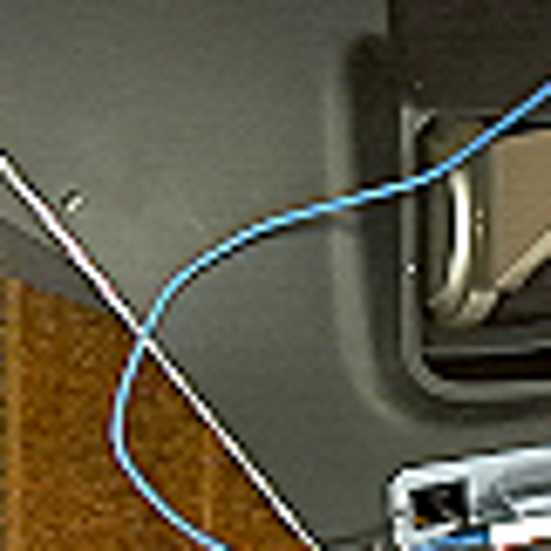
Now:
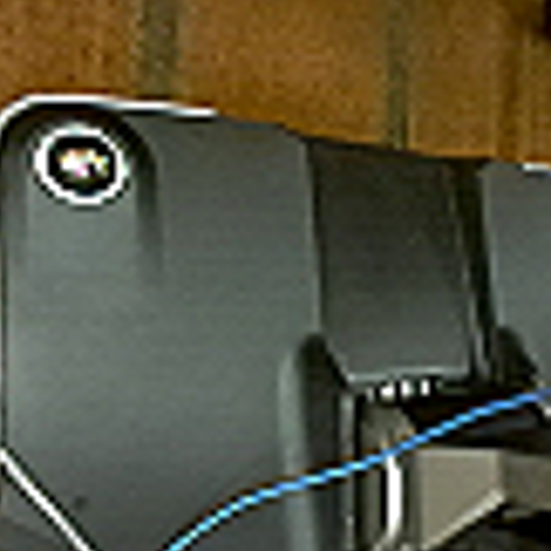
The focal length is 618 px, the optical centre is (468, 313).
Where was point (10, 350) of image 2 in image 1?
out of view
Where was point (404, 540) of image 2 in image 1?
[473, 284]
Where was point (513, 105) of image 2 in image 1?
out of view
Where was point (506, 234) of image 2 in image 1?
out of view
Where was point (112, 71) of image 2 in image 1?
out of view
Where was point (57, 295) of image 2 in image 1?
out of view
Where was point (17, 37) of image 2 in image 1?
out of view
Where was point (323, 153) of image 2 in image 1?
out of view
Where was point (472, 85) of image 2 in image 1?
out of view
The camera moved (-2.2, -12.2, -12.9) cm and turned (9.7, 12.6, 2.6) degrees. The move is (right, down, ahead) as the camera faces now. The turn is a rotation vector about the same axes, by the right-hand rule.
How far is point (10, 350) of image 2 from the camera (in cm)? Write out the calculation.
Match in image 1: out of view, so can't triangulate
Depth by eye ~ 39.4 cm
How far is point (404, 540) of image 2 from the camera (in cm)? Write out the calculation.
Match in image 1: (473, 284)
Lens distortion: small
With the camera's turn undone = (473, 284) rotated by (-9.7, -12.6, -2.6) degrees = (335, 393)
Parallax in y = 393 - 540 = -147 px
Pixels from centre = 393 - 313 = 80 px
Depth = (focal length * move down - pixels from centre * move ahead) / parallax = (618 * (-12.2) - 80 * (-12.9)) / (-147) = (-7539.6 - (-1032)) / (-147) = -6507.6 / (-147) = 44.3 cm
